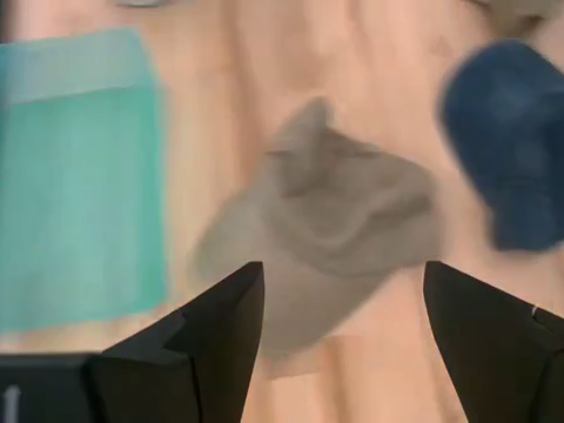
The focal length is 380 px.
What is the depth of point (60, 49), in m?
0.359
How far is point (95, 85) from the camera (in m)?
0.384
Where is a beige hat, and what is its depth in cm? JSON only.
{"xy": [330, 217], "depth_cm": 31.7}
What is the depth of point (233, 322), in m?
0.077
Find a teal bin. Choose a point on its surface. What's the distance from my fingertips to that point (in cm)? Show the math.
Where the fingertips would meet: pixel (347, 282), depth ≈ 11.0 cm
Teal bin: pixel (62, 259), depth ≈ 33.6 cm
Ahead = object depth - fingertip depth = 33.6 - 11.0 = 22.6 cm
Right of the fingertips ≈ -23.2 cm
Down from the fingertips ≈ 2.0 cm
Distance = sqrt(ahead^2 + right^2 + down^2) = sqrt(22.6^2 + (-23.2)^2 + 2.0^2) = 32.4 cm
